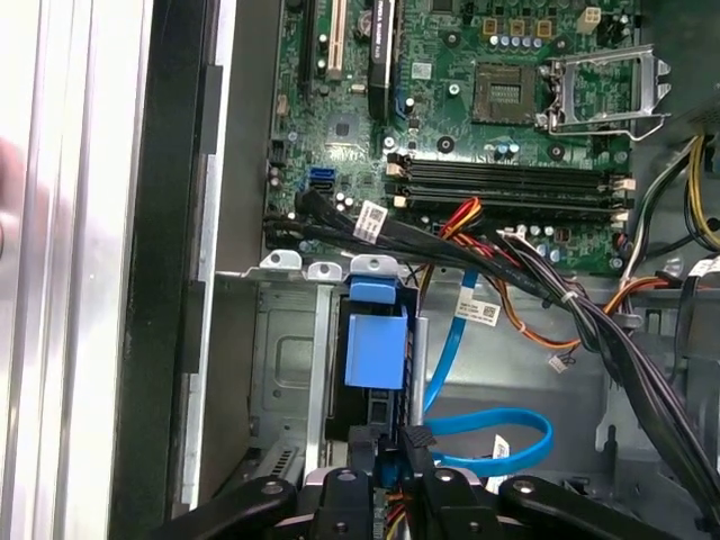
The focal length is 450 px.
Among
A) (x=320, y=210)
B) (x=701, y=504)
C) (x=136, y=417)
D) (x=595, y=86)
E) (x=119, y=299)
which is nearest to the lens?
(x=136, y=417)

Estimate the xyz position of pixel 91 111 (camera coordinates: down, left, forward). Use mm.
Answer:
(-123, 201, 335)

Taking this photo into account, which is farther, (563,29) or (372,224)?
(563,29)

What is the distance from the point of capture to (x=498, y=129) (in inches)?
12.06

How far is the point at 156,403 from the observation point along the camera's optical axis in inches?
5.81

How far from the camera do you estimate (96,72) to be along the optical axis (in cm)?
33.6

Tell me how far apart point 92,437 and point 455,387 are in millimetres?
269

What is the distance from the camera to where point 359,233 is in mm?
237

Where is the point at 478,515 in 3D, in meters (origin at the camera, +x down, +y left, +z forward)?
(0.050, -0.025, 0.093)

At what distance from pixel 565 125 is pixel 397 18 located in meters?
0.134

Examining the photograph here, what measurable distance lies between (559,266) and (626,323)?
54 millimetres

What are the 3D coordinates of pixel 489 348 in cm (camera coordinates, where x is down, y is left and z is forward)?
(5.2, -9.4, 31.6)

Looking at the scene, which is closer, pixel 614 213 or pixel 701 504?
pixel 701 504

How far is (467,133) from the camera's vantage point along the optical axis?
0.306m

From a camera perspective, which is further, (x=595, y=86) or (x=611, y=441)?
(x=595, y=86)

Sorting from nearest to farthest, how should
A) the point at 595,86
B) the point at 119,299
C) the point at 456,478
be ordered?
1. the point at 456,478
2. the point at 595,86
3. the point at 119,299

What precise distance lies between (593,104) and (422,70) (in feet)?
0.392

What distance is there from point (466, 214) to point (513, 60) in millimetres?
143

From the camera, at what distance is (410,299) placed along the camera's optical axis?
172mm

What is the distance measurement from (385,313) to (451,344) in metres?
0.105

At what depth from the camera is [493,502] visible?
111 millimetres

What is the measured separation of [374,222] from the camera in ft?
0.757

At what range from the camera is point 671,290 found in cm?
24.2
